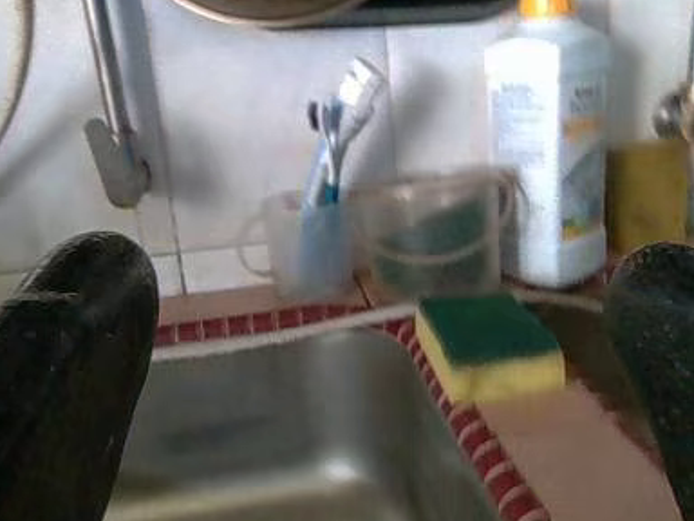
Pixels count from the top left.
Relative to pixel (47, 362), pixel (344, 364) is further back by 47 centimetres.
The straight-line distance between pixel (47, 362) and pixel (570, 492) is 31 centimetres.
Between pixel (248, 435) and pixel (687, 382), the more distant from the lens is pixel (248, 435).
